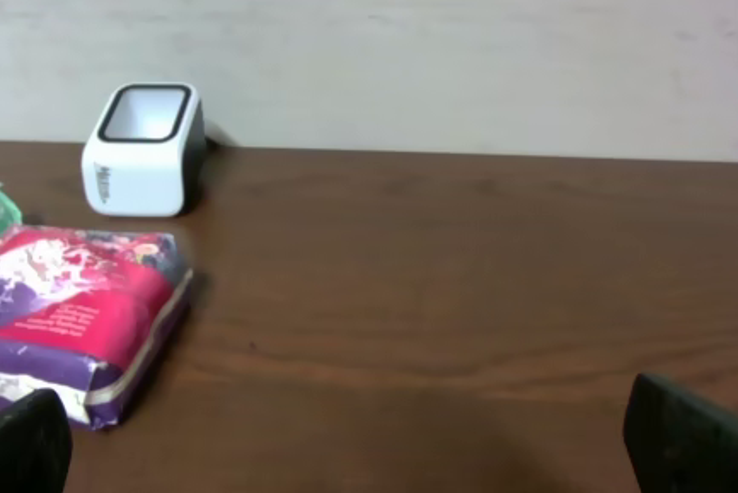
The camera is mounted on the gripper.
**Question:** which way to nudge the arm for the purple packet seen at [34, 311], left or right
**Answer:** left

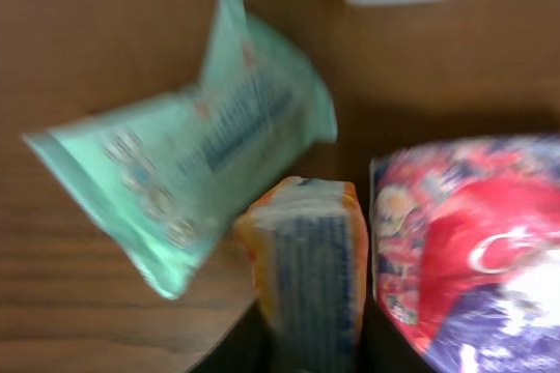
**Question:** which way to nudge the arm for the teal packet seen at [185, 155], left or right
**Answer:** left

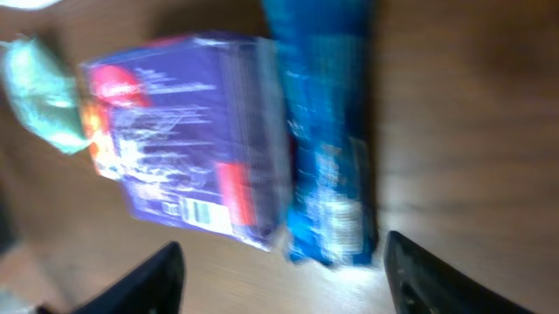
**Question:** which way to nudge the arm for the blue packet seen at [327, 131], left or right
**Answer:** right

